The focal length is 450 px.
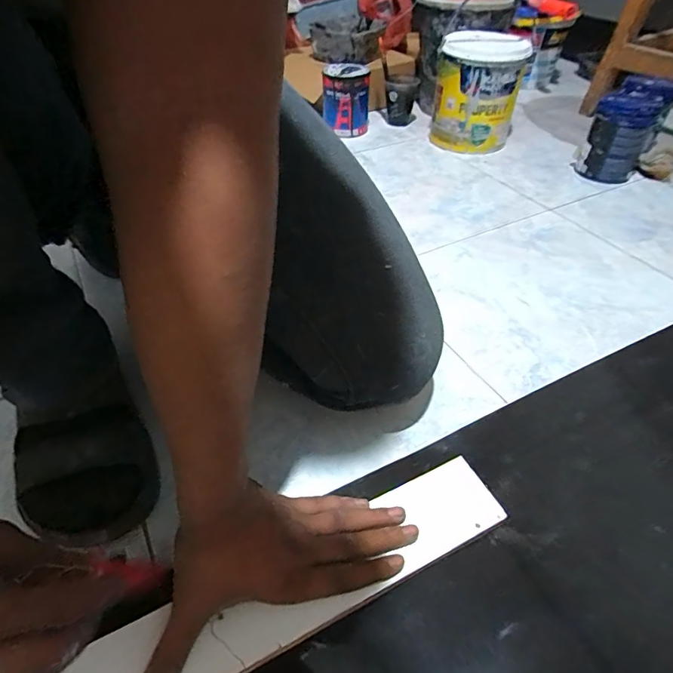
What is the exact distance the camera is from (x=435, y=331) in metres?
0.438

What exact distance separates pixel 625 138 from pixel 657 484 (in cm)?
76.0

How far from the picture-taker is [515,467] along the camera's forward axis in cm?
45.7

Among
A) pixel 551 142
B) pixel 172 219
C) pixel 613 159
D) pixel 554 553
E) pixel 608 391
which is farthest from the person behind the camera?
pixel 551 142

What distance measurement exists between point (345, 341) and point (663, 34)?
1.413m

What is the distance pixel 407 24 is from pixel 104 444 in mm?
1384

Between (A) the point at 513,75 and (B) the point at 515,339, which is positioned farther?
(A) the point at 513,75

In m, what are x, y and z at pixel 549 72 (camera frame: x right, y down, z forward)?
(0.647, -0.802, 1.363)

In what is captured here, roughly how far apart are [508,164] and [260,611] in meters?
1.002

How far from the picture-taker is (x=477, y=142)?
3.365 feet

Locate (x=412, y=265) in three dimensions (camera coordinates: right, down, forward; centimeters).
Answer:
(7.4, -6.9, 43.6)

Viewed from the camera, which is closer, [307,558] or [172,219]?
[172,219]

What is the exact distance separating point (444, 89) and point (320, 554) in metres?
0.994

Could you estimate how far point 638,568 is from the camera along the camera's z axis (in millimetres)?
401

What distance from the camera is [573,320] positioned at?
61.3 centimetres

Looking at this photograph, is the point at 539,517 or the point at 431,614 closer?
the point at 431,614

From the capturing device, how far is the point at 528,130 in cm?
115.5

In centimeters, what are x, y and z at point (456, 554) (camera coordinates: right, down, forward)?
(10.6, 19.1, 39.5)

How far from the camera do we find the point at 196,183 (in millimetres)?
210

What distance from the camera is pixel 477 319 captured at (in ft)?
1.997

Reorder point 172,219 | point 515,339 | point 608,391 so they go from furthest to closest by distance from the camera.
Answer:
1. point 515,339
2. point 608,391
3. point 172,219

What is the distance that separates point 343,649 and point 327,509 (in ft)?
0.332

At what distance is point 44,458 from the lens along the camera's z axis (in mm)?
420
